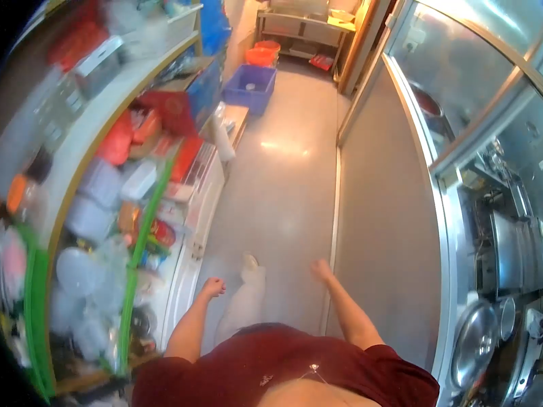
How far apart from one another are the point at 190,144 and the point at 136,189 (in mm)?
465

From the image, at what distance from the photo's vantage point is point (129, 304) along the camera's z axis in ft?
1.423

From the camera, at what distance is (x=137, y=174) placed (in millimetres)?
583

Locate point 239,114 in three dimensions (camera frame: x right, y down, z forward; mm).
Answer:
(-277, -742, 1621)

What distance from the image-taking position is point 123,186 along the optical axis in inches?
21.85

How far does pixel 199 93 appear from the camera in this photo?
1.982 feet

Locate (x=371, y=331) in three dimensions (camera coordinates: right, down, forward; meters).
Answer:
(0.210, 0.283, 0.355)

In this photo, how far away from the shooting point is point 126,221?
0.548 meters

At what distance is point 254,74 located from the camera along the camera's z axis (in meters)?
2.020

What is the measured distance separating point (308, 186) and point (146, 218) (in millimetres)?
1254

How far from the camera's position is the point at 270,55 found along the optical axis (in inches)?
78.61

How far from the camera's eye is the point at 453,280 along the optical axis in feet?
1.161

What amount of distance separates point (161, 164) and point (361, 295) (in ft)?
4.669

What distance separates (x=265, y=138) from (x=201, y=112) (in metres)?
1.197

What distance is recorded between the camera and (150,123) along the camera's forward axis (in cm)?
55.0

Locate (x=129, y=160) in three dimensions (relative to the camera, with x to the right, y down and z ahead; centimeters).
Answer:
(-48.9, -14.3, 58.2)

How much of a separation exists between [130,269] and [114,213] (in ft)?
0.669

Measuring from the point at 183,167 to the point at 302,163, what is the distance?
1030 millimetres
